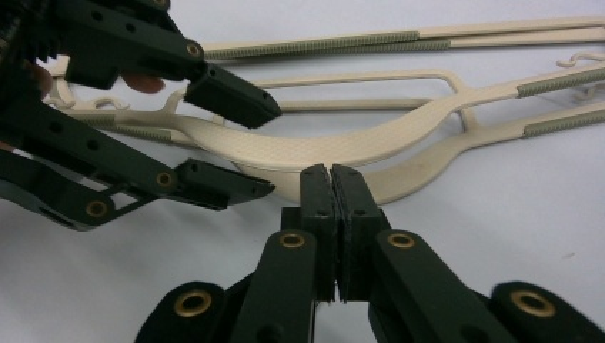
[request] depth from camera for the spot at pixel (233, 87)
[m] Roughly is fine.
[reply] 0.13 m
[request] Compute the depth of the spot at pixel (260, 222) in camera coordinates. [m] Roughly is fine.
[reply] 0.16 m
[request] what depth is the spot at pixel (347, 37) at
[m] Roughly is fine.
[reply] 0.22 m
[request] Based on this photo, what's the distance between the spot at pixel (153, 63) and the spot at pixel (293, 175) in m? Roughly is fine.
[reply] 0.08 m
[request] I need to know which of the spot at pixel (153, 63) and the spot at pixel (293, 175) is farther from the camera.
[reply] the spot at pixel (293, 175)
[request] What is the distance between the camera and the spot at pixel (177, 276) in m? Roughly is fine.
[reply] 0.15 m
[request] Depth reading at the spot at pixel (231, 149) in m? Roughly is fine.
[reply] 0.12 m
